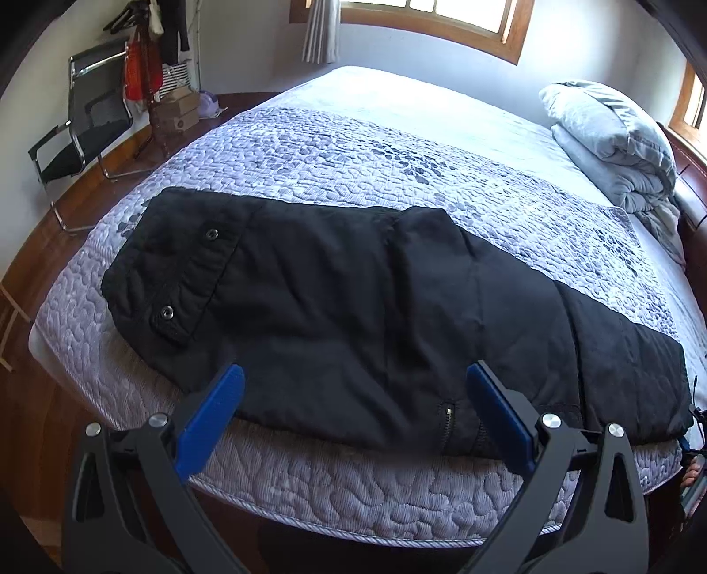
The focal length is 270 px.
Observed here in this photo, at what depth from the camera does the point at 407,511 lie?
15.9 cm

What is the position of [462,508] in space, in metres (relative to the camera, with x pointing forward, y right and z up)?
(0.158, 0.090, -0.182)

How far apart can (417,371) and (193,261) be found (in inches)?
8.11

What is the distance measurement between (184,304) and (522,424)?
230 millimetres

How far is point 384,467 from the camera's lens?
0.18 meters

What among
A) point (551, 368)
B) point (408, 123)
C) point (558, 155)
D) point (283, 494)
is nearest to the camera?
point (283, 494)

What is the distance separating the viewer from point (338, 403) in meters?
0.18

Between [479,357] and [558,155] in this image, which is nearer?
[479,357]

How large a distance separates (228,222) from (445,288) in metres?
0.21

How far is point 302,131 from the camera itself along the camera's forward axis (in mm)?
515

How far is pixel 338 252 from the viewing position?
24.0cm

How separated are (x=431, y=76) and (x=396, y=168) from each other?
1.66m

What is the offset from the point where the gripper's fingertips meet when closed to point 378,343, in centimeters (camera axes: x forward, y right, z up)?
(8.0, 1.9, -0.7)

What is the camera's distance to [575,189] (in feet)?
2.03

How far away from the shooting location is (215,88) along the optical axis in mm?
1686

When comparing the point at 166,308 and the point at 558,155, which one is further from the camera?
the point at 558,155

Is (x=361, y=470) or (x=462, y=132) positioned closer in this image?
(x=361, y=470)

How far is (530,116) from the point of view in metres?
1.39

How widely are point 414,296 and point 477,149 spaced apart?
65.8 centimetres

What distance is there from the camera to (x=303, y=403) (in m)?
0.18

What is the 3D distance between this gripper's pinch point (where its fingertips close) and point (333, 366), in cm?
7.3

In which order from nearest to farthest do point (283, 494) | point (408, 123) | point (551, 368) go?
point (283, 494)
point (551, 368)
point (408, 123)

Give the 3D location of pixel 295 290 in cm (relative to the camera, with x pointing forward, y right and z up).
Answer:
(22.0, -4.9, 0.0)

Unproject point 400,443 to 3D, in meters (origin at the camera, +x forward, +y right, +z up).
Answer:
(0.167, 0.032, -0.107)

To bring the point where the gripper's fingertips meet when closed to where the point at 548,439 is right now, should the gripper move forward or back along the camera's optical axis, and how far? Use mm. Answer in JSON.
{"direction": "back", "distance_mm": 76}

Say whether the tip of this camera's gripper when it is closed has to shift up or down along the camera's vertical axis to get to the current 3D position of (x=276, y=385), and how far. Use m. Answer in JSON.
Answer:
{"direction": "down", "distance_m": 0.034}

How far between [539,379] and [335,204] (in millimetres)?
320
